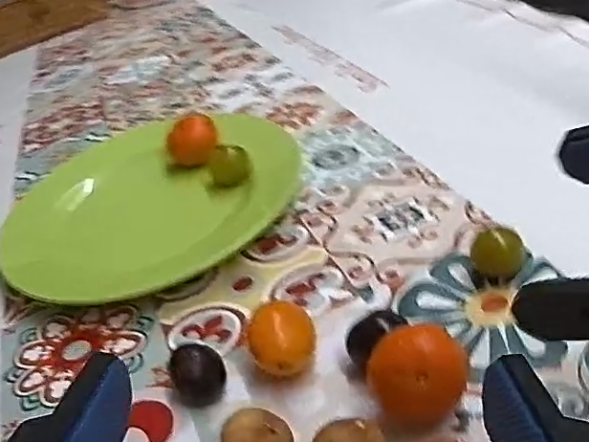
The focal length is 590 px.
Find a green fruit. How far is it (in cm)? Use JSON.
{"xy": [495, 246], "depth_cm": 27.7}
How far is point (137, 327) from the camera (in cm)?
30.7
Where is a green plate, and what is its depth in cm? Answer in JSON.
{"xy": [113, 225], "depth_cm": 38.9}
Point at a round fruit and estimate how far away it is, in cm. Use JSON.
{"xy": [416, 371], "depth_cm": 21.0}
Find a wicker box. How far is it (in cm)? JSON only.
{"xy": [60, 5], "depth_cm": 98.8}
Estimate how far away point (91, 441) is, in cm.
9.3
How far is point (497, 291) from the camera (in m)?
0.279
